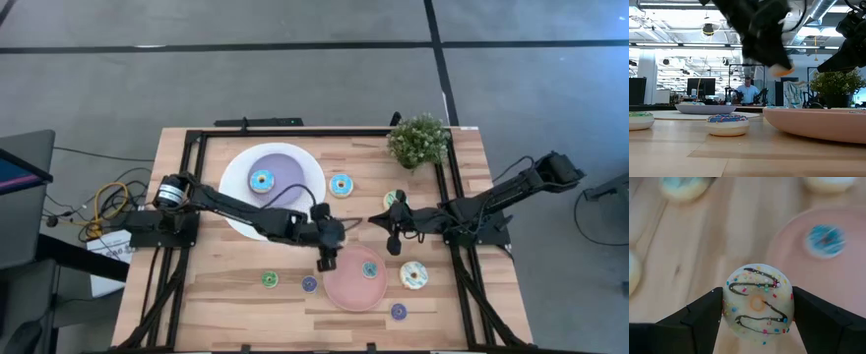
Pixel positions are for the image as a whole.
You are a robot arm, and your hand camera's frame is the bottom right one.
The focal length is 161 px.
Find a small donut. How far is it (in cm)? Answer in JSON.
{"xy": [757, 305], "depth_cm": 9.0}
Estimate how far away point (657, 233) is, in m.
0.248
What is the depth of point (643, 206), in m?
0.271
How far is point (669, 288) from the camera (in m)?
0.214
